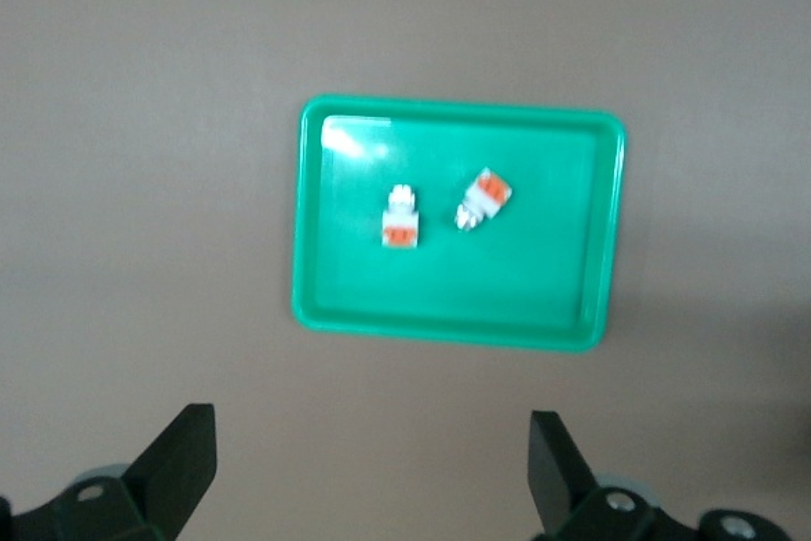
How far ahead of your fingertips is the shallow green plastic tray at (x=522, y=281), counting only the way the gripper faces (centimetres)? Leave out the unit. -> 42.5
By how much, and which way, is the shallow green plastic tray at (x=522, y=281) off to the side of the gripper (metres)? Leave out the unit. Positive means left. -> -0.138
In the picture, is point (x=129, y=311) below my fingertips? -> no
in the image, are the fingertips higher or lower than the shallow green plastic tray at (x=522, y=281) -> lower
